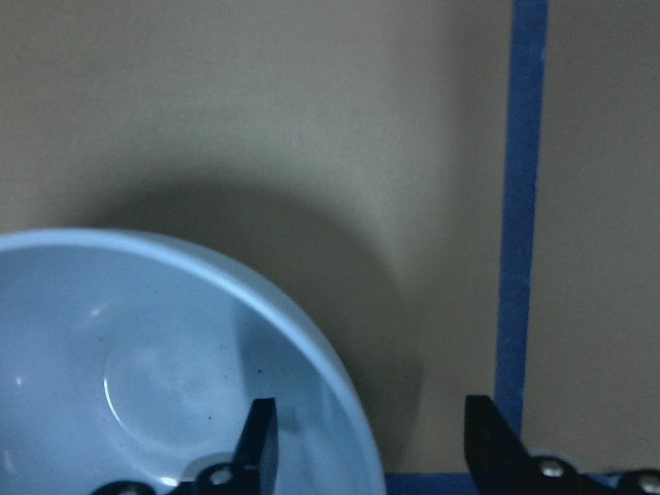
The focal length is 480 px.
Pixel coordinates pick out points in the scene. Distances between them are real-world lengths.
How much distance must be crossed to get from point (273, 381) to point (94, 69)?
115 mm

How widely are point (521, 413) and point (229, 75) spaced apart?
150 millimetres

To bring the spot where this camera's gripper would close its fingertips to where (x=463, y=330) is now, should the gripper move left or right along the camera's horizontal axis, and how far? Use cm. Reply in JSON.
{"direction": "right", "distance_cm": 3.2}

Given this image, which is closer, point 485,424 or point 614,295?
point 485,424

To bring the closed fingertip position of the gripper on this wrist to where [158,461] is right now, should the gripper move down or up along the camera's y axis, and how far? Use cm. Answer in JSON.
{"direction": "down", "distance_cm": 1.9}

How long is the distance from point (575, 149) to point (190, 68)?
0.120 m

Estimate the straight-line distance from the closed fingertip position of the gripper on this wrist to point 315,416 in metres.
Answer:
0.019

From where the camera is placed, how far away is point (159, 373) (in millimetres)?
166

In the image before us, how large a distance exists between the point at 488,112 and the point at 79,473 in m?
0.179

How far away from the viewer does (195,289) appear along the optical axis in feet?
0.511

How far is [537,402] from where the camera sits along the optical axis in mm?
168

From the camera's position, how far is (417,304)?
0.530 ft

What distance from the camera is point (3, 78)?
0.490 ft

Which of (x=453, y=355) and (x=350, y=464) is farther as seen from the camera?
(x=453, y=355)

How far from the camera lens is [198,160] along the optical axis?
15.3 centimetres

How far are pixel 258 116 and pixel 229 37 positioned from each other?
0.024m

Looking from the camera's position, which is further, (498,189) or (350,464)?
(498,189)

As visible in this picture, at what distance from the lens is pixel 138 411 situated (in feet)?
0.555

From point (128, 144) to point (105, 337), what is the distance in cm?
6.5

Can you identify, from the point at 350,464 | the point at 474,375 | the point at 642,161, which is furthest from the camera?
the point at 474,375

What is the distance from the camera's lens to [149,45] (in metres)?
0.145

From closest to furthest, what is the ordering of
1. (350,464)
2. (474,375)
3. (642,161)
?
(350,464)
(642,161)
(474,375)

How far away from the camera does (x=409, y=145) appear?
0.148 metres

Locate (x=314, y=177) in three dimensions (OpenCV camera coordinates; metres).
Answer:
(-0.006, -0.023, 0.152)

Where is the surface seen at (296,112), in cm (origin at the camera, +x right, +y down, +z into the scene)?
(-1.1, -4.2, 14.8)

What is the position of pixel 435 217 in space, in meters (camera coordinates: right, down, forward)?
(0.033, -0.010, 0.154)

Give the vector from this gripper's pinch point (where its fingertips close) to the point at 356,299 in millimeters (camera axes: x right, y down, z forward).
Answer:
(-4, -40, 2)
